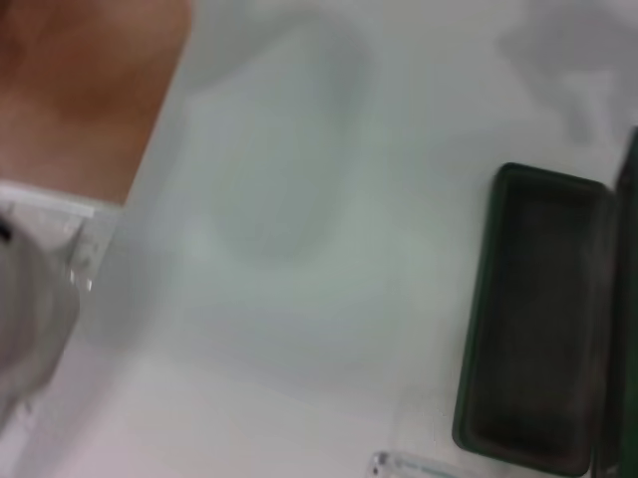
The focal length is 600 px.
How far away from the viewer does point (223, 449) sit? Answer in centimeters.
About 29.9 centimeters from the camera.
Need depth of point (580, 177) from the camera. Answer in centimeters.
Its depth is about 35.7 centimeters.
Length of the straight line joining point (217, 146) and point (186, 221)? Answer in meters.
Just about 0.049 meters.
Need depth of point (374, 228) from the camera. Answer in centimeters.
Estimated at 34.2 centimeters.
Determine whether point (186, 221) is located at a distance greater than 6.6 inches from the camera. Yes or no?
yes
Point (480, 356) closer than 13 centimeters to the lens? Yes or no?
no
